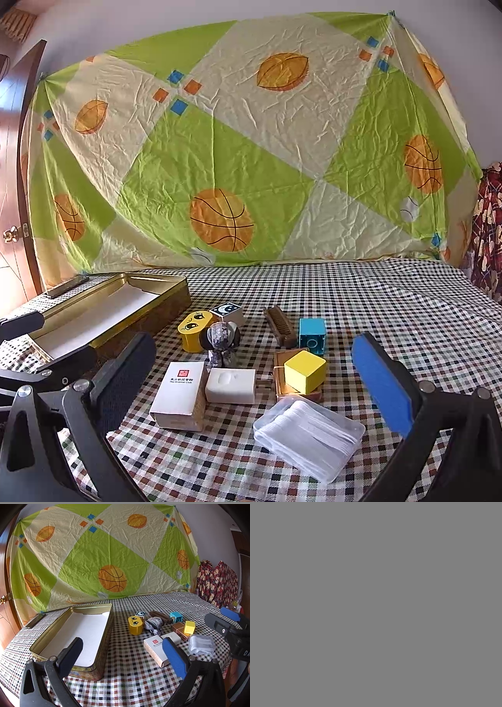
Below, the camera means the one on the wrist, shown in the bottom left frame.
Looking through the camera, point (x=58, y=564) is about 15.3 in away.
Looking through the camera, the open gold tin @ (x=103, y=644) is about 7.3 in away.
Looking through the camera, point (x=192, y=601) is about 18.2 in away.
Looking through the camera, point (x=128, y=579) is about 20.4 in away.
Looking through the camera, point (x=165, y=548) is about 19.0 in away.
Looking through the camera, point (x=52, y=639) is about 9.4 in away.
